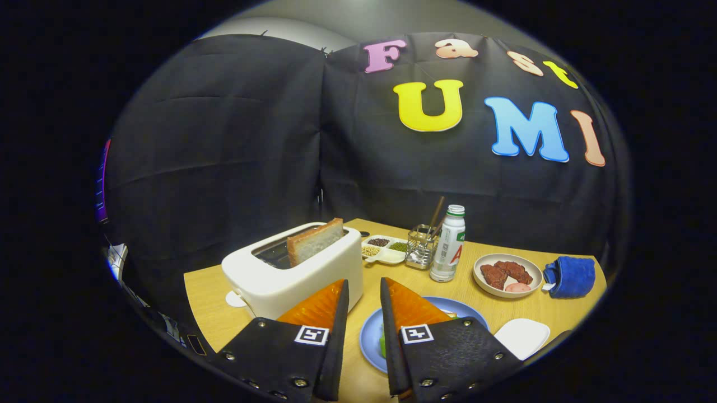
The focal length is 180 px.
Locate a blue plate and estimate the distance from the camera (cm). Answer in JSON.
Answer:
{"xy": [369, 335], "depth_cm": 20.2}

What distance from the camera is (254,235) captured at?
0.743 meters

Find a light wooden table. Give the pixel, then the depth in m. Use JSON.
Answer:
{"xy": [482, 302], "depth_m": 0.256}

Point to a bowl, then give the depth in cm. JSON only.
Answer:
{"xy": [507, 275], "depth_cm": 29.1}

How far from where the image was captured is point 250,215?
0.719 metres

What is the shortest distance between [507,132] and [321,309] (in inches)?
31.03

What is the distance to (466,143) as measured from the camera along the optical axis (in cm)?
57.9

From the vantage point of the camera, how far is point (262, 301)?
12.9 centimetres

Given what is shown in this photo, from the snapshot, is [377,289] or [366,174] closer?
[377,289]

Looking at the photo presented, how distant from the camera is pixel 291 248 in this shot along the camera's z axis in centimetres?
20.3

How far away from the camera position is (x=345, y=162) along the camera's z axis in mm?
908

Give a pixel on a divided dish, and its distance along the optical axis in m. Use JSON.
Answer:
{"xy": [385, 249], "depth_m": 0.543}

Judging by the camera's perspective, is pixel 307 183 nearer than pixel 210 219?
No

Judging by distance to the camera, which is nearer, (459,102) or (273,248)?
(273,248)

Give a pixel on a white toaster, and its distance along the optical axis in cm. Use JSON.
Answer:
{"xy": [291, 271], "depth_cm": 17.2}

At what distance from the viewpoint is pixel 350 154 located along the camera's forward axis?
0.880 metres

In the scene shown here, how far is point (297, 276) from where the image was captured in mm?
166

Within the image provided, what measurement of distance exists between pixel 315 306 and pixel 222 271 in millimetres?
484

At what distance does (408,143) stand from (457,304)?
69.0 cm

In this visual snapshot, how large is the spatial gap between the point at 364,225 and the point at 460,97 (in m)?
0.803

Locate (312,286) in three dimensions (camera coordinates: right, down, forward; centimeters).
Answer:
(-5.8, 10.8, 18.0)

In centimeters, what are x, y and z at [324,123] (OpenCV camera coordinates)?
(-23.3, -54.2, 94.2)
